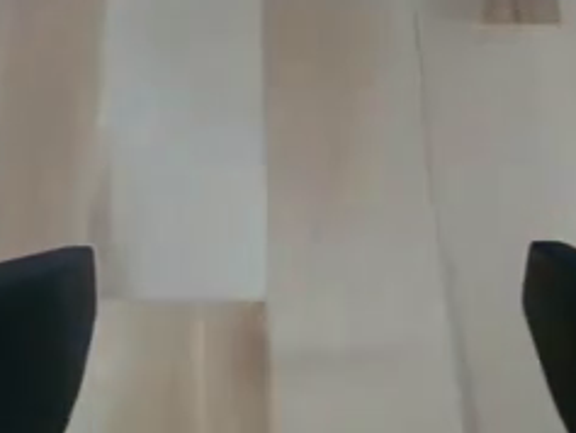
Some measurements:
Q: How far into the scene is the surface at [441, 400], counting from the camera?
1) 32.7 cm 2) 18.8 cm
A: 2
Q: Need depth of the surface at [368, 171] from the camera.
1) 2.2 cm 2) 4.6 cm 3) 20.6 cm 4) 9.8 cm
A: 3
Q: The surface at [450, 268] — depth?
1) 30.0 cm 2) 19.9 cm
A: 2
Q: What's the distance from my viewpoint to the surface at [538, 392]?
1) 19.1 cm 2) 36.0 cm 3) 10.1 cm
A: 1
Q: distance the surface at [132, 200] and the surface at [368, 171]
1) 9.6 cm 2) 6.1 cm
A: 2
